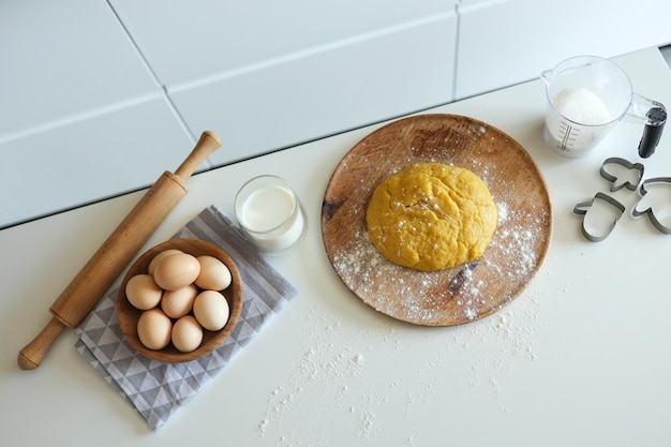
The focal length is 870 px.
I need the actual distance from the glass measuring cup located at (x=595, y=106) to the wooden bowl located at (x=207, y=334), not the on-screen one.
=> 582 millimeters
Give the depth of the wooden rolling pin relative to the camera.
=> 1140 millimeters
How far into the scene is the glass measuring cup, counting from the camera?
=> 1138 millimeters
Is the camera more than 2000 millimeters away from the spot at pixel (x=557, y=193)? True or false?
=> false
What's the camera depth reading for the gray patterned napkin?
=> 1096 millimeters
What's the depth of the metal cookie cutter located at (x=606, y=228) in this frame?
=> 1124 millimeters
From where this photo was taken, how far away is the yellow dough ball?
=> 1098 millimeters
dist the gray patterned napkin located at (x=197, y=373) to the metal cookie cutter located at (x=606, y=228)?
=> 556 millimeters
